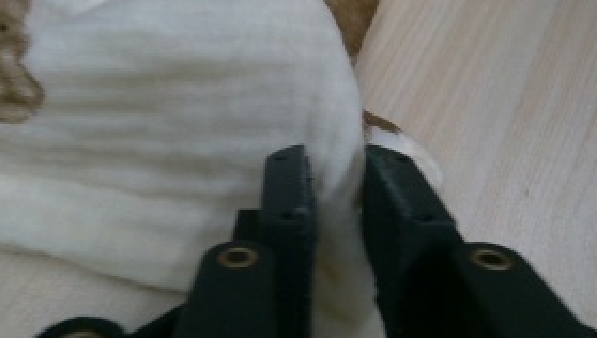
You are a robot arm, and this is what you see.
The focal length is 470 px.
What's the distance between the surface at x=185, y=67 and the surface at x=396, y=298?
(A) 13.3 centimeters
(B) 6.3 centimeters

B

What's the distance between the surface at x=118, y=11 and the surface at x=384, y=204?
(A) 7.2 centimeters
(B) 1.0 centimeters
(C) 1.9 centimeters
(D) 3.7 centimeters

A

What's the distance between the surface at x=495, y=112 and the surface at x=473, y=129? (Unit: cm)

1.0 centimeters

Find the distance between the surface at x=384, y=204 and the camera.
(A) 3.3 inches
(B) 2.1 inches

A

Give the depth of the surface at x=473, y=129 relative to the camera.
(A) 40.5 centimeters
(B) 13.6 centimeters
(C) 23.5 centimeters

B

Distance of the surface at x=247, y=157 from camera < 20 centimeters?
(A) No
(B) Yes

B

